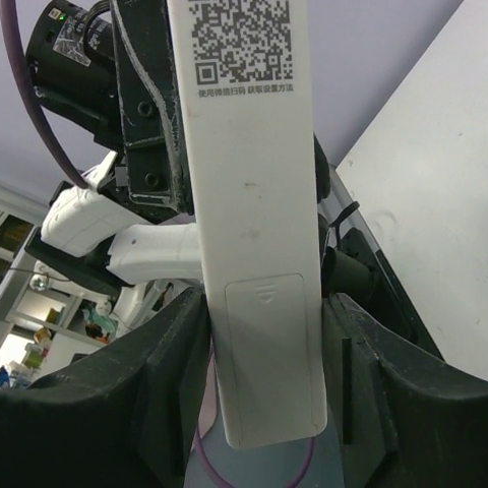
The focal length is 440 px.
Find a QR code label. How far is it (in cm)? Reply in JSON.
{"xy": [241, 29], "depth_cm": 11.5}
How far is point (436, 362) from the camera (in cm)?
8.6
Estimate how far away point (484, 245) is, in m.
0.384
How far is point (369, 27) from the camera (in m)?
0.616
